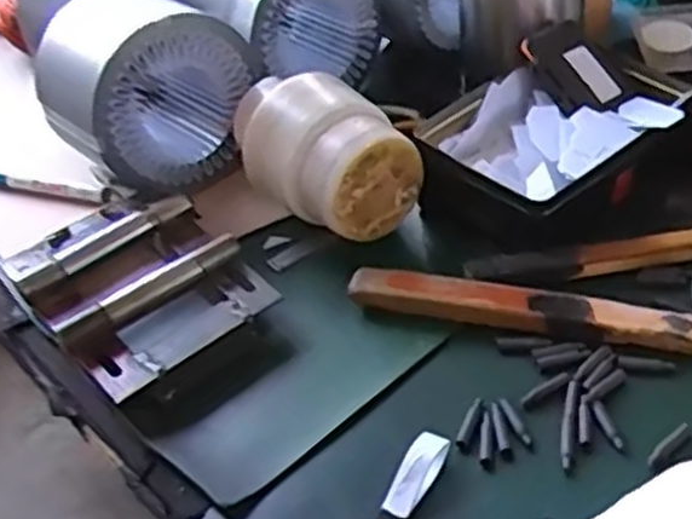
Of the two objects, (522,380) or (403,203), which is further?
(403,203)

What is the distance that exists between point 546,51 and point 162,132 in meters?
0.34

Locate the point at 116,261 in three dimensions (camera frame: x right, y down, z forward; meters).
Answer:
(-0.169, 0.002, 0.677)

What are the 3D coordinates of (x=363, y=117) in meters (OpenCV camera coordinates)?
(0.015, -0.107, 0.656)

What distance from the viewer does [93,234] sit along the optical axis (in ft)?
2.27

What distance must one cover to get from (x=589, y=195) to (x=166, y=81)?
0.36 metres

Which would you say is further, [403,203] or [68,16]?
[68,16]

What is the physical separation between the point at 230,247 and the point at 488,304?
198 millimetres

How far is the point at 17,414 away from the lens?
1.70 meters

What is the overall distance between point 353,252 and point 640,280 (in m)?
0.23

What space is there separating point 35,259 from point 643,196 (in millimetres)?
488

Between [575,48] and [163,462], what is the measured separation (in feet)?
1.56

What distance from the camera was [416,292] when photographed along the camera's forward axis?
2.027ft

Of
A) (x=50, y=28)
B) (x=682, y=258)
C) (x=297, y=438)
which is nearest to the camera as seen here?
(x=297, y=438)

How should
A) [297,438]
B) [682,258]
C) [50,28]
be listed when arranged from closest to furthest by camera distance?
1. [297,438]
2. [682,258]
3. [50,28]

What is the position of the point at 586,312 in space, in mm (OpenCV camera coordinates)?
(169, 38, 586)

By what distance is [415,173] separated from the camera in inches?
26.65

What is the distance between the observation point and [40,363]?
679 millimetres

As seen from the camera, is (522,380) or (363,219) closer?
(522,380)

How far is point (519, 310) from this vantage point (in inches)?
23.45

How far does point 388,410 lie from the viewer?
573 mm

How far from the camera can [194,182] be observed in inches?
30.86

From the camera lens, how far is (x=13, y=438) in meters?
1.67
